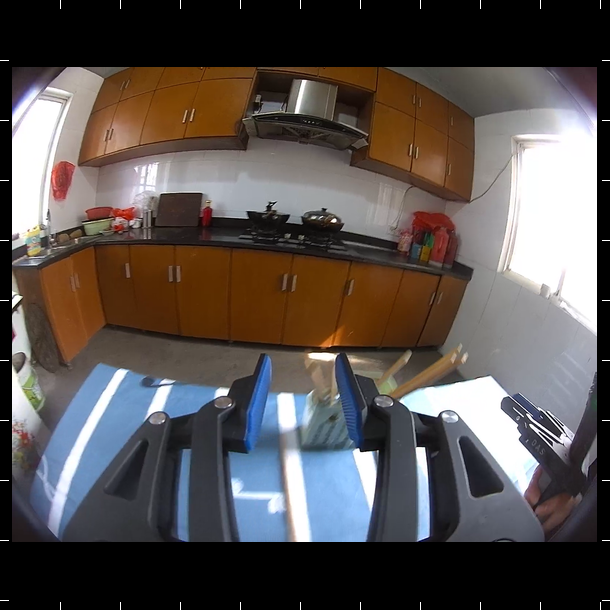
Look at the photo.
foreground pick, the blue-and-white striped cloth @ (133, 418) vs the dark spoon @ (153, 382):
The blue-and-white striped cloth
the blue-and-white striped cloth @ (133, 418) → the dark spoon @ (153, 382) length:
0.11 m
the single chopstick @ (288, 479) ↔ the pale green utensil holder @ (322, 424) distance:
0.12 m
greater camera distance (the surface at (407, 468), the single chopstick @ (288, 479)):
The single chopstick @ (288, 479)
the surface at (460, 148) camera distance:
1.27 m
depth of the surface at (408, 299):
1.59 m
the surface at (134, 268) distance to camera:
1.21 m
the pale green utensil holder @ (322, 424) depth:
0.30 m
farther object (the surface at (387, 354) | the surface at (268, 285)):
The surface at (387, 354)
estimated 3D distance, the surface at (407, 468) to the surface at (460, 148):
2.36 m
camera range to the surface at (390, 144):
1.27 m
